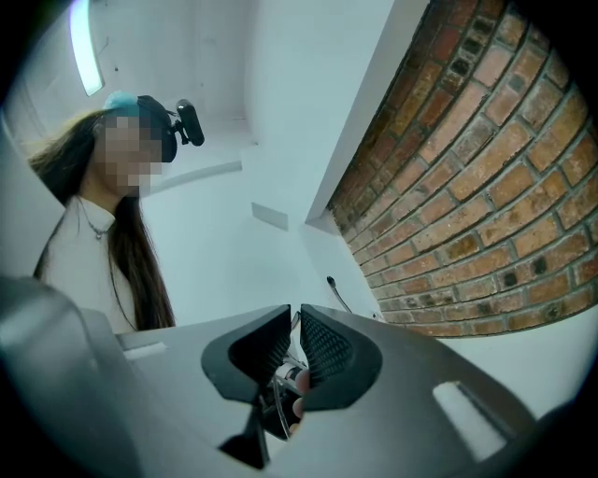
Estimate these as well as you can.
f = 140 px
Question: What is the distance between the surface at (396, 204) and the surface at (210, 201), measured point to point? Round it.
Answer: Approx. 96 cm.

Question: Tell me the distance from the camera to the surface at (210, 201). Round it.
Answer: Approx. 78 cm.

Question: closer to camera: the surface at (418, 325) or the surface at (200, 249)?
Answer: The surface at (418, 325).

